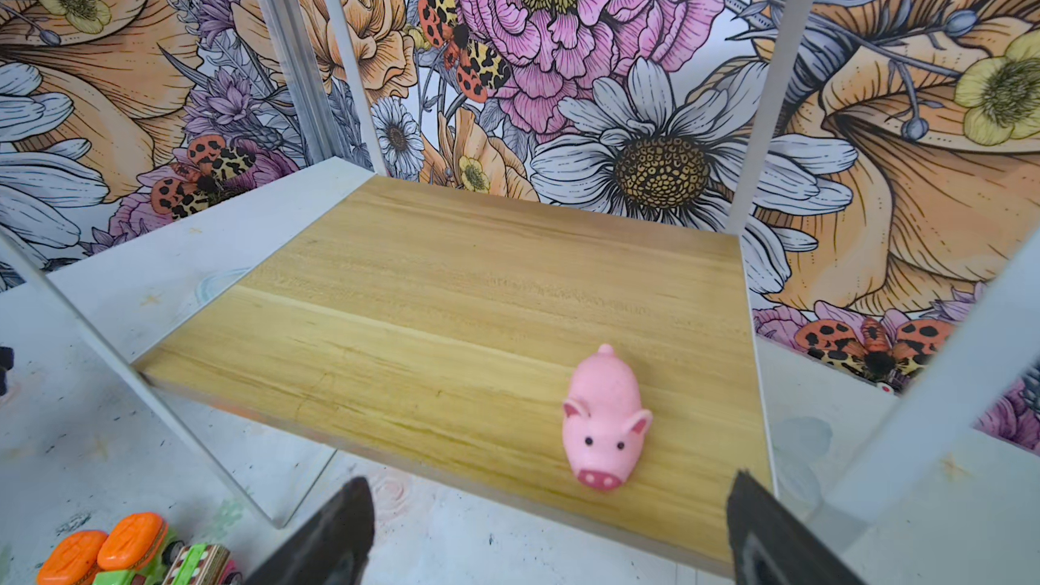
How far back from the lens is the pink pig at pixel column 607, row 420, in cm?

14.8 centimetres

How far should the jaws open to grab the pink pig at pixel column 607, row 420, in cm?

3.1 centimetres

